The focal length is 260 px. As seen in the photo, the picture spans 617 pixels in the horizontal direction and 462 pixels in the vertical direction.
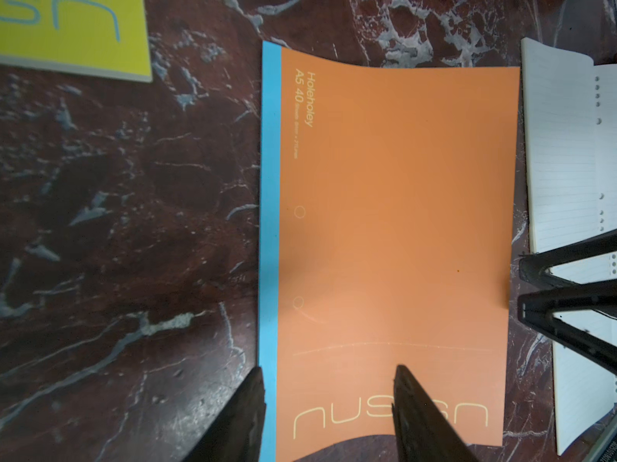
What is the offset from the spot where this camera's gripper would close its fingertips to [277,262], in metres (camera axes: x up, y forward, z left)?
(0.034, 0.050, 0.024)

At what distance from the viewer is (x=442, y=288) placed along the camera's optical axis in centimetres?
16.2

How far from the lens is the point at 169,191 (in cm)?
12.5

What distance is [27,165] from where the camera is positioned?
0.108m

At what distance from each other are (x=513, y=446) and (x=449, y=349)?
175 mm

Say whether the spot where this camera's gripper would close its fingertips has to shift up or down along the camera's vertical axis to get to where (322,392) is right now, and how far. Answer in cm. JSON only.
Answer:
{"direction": "down", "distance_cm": 4.1}

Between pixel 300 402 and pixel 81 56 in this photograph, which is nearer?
pixel 81 56

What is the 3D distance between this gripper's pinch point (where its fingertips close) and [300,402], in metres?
0.072

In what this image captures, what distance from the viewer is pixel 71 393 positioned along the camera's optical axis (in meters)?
0.113

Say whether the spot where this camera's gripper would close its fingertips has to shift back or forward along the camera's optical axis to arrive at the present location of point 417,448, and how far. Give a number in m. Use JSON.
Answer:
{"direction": "back", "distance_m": 0.026}

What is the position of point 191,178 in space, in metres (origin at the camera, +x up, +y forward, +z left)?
(0.024, 0.129, 0.056)

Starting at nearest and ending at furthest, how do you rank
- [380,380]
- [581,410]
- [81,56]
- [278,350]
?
1. [81,56]
2. [278,350]
3. [380,380]
4. [581,410]

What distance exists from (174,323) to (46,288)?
48 millimetres

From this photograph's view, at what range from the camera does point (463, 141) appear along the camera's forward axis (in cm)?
16.1

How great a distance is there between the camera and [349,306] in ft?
0.531

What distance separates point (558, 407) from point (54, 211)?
44.4 centimetres

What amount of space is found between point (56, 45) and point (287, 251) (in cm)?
12.2

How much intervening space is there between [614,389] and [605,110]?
1.132 feet

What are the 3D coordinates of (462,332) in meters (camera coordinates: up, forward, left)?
(-0.062, 0.161, -0.100)

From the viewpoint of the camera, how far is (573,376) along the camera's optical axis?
274mm

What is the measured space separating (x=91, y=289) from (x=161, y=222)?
0.036 m

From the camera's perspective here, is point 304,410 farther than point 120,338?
Yes

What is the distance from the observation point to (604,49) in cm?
30.7

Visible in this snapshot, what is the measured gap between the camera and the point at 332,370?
6.26 inches

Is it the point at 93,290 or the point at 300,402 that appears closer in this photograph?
the point at 93,290

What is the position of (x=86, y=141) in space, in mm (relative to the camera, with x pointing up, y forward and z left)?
(35, 114, 92)

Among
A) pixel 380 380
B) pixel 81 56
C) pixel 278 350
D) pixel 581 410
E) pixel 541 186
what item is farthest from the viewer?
pixel 581 410
